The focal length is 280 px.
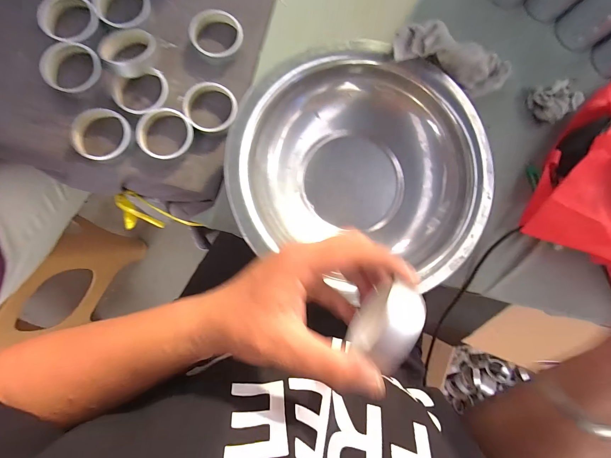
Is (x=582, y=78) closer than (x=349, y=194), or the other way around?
(x=349, y=194)

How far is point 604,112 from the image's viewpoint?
1.279 ft

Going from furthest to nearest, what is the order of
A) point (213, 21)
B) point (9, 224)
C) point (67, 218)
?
point (67, 218) → point (9, 224) → point (213, 21)

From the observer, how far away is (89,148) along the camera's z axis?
365 mm

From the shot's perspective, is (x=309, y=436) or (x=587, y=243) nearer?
(x=309, y=436)

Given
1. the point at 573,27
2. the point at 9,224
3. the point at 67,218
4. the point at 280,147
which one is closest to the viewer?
the point at 280,147

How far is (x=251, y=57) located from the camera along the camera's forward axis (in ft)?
1.283

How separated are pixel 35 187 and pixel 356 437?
606mm

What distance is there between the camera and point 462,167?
35.0 cm

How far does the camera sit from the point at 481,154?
1.136 ft

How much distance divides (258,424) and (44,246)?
0.570 m

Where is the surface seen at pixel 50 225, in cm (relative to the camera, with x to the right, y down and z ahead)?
(-46.0, -0.6, 51.1)

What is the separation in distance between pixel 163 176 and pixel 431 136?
0.341 m

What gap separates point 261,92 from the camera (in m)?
0.328

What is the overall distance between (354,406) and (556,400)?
17.5cm

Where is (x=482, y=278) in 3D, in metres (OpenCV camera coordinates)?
(0.246, 0.069, 0.393)

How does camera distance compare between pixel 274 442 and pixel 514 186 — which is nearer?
pixel 274 442

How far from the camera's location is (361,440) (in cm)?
21.5

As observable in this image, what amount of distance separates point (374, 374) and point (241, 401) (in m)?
0.101

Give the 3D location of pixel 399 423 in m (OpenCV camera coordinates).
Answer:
(0.077, 0.158, 0.230)

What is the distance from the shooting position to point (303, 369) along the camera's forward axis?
0.565 ft

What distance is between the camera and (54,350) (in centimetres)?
21.9

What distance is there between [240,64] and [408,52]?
0.719 ft
